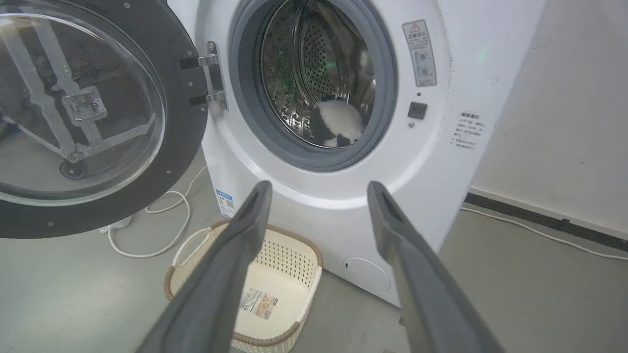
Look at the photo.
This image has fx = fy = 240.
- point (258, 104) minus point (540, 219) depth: -22.5 cm
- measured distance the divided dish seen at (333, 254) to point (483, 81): no divided dish visible
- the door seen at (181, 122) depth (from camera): 48.1 cm
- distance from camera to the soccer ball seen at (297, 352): can't see any soccer ball
